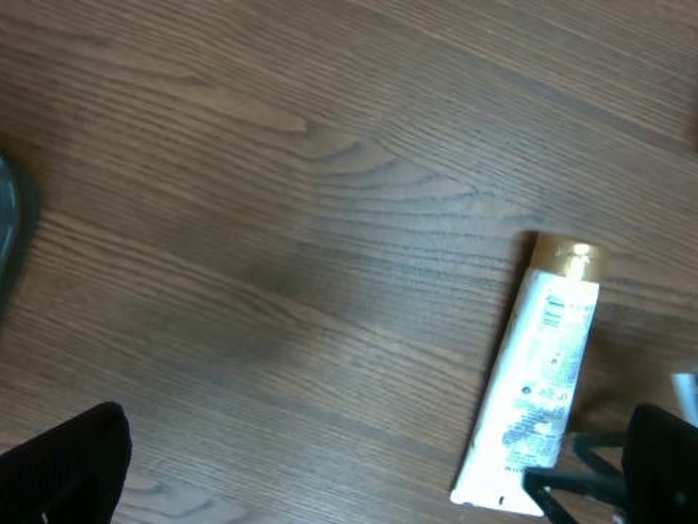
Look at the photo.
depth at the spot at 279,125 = 13 inches
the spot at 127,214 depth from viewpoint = 13 inches
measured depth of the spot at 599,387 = 14 inches
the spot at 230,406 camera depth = 14 inches
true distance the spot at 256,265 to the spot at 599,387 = 11 inches
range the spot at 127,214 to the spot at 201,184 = 2 inches
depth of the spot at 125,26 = 13 inches
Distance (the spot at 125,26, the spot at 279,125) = 5 inches
